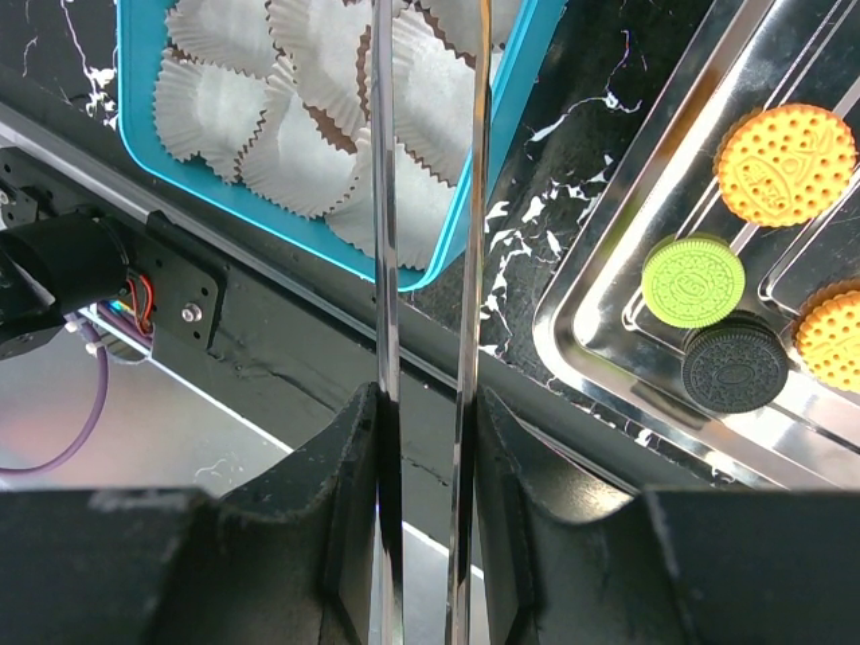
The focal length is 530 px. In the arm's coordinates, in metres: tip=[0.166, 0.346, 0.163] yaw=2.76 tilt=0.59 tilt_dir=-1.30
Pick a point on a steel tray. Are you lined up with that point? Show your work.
Steel tray: at (759, 54)
Where the gripper would land: (540, 258)
Offset right in the image ≈ 0.082 m
Offset up in the image ≈ 0.093 m
Image right, in the arm's axes = (cos(yaw), sin(yaw)) = (cos(2.76), sin(2.76)) = (-0.928, 0.372)
Image up, in the arm's axes = (-sin(yaw), cos(yaw)) = (-0.372, -0.928)
Move = offset right * image right + offset up * image up = 0.082 * (-0.928, 0.372) + 0.093 * (-0.372, -0.928) = (-0.111, -0.056) m
Goal = tip + move = (0.166, 0.346) + (-0.111, -0.056) = (0.055, 0.290) m
Distance to move = sqrt((-0.111)^2 + (-0.056)^2) = 0.124 m
Lined up (within 0.02 m)? 0.124 >= 0.02, so no
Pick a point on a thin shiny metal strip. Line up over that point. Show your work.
Thin shiny metal strip: at (395, 507)
Where the gripper would land: (540, 258)
Offset right in the image ≈ 0.007 m (measured in the arm's xy plane; from this camera angle, the point appears left of the landing spot)
Offset up in the image ≈ -0.007 m
Image right, in the arm's axes = (cos(yaw), sin(yaw)) = (cos(2.76), sin(2.76)) = (-0.928, 0.372)
Image up, in the arm's axes = (-sin(yaw), cos(yaw)) = (-0.372, -0.928)
Move = offset right * image right + offset up * image up = 0.007 * (-0.928, 0.372) + (-0.007) * (-0.372, -0.928) = (-0.004, 0.009) m
Goal = tip + move = (0.166, 0.346) + (-0.004, 0.009) = (0.162, 0.355) m
Distance to move = sqrt((-0.004)^2 + 0.009^2) = 0.010 m
Lined up already (within 0.02 m)? 0.010 < 0.02, so yes
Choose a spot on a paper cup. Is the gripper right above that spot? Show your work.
Paper cup: at (222, 32)
Where the gripper would land: (540, 258)
Offset right in the image ≈ -0.159 m
Offset up in the image ≈ 0.109 m
Image right, in the arm's axes = (cos(yaw), sin(yaw)) = (cos(2.76), sin(2.76)) = (-0.928, 0.372)
Image up, in the arm's axes = (-sin(yaw), cos(yaw)) = (-0.372, -0.928)
Move = offset right * image right + offset up * image up = -0.159 * (-0.928, 0.372) + 0.109 * (-0.372, -0.928) = (0.107, -0.160) m
Goal = tip + move = (0.166, 0.346) + (0.107, -0.160) = (0.273, 0.186) m
Distance to move = sqrt(0.107^2 + (-0.160)^2) = 0.192 m
Lined up (within 0.02 m)? 0.192 >= 0.02, so no
